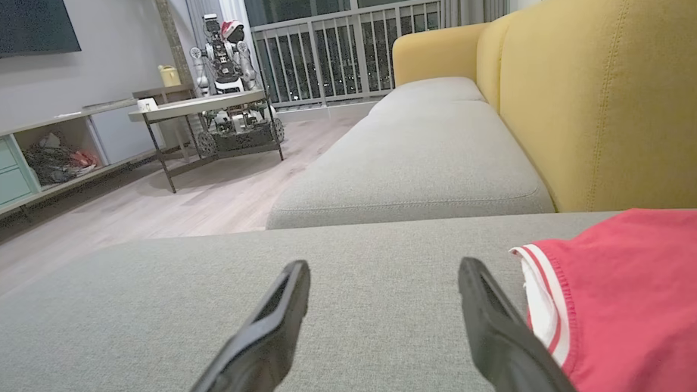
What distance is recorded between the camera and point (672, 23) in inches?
16.72

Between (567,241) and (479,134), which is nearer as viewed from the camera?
(567,241)

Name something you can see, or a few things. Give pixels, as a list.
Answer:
- low table (203, 116)

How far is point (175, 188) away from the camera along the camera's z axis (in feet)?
7.293

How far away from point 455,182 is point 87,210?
220.6cm

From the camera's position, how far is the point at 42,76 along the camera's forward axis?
236.5 cm

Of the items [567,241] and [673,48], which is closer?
[567,241]

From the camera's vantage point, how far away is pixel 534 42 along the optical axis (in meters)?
0.848

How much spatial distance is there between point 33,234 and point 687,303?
96.58 inches

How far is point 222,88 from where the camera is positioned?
2.713 m

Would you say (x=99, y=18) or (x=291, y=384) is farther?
(x=99, y=18)

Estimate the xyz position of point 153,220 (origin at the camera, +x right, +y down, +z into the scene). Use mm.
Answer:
(-897, 115, 1786)

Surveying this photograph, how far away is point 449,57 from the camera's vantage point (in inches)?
92.07

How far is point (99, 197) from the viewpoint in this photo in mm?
2350

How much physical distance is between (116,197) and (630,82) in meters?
2.544

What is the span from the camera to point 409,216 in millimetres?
653

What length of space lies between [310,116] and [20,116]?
80.89 inches

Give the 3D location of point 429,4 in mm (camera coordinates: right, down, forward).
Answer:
(692, -1627, 3169)
